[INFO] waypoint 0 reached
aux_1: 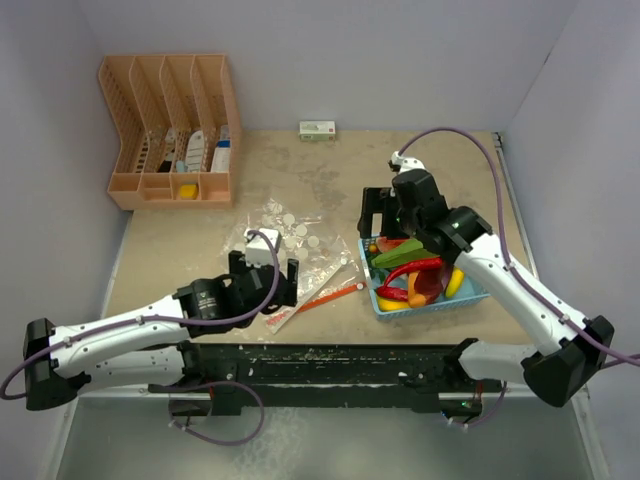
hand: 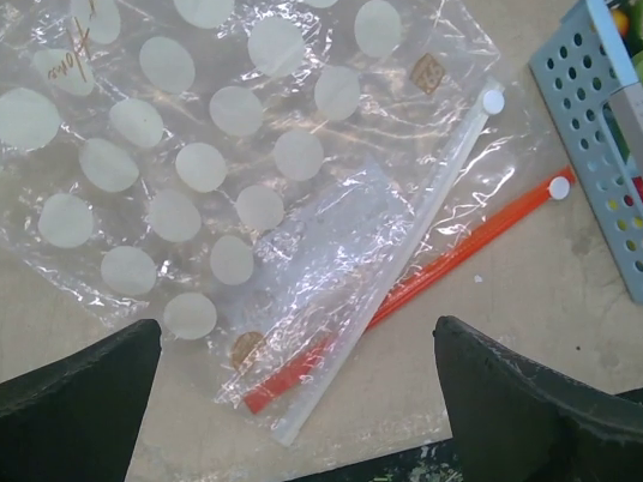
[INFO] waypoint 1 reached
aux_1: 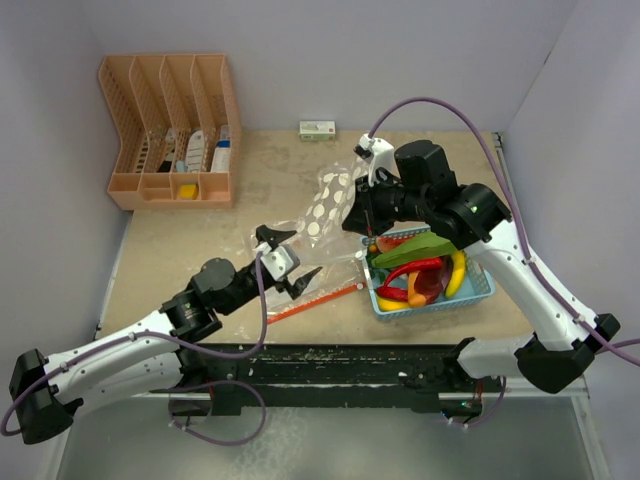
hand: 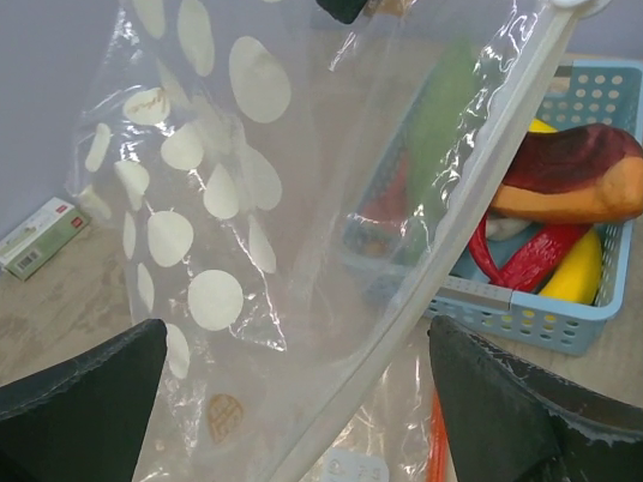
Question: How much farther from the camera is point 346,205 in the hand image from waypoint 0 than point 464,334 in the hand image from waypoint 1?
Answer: 185 millimeters

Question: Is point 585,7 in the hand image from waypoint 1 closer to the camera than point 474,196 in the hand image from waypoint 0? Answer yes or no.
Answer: yes

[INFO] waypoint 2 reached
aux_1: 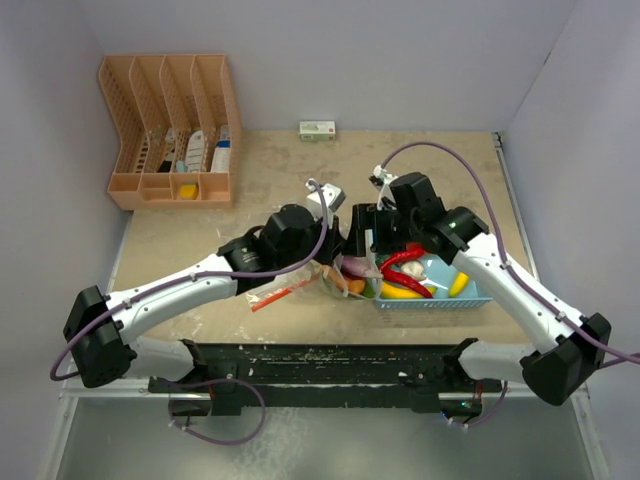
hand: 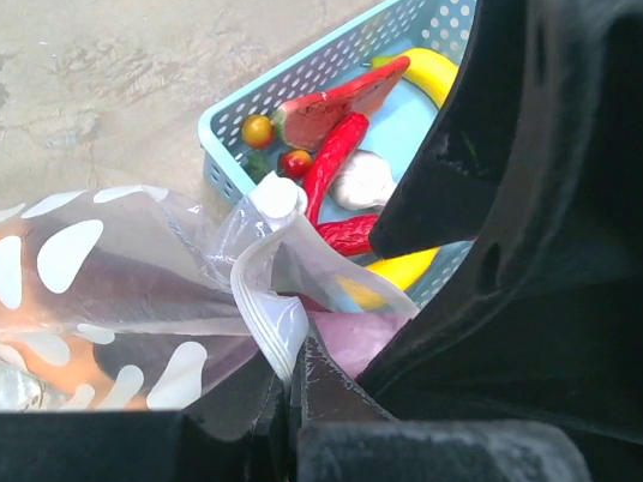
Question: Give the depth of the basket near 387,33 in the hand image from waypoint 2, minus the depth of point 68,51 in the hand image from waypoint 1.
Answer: -187 millimeters

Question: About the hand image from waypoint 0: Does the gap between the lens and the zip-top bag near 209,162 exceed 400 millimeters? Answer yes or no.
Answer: no

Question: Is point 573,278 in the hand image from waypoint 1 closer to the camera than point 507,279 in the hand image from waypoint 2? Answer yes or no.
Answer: no

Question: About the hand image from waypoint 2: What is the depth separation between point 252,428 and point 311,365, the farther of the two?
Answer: ~34 millimeters

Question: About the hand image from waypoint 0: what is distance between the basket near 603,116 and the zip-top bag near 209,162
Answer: ~240 millimeters

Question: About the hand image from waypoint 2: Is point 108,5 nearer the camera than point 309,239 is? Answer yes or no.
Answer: no

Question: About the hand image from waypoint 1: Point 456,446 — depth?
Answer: ~121 millimeters

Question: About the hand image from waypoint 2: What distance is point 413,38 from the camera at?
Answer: ~470 millimeters

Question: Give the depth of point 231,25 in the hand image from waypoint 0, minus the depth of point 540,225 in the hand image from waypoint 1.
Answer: -197 millimeters

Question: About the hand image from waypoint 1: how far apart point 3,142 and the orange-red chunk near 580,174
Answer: ~643 millimeters

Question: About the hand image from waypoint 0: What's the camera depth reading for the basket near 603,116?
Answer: ~283 millimeters

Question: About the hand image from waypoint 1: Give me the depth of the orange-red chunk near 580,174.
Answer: ~352 millimeters

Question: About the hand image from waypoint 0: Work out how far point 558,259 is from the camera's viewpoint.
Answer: ~322 millimeters

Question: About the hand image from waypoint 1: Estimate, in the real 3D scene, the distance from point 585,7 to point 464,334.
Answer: ~91 millimeters

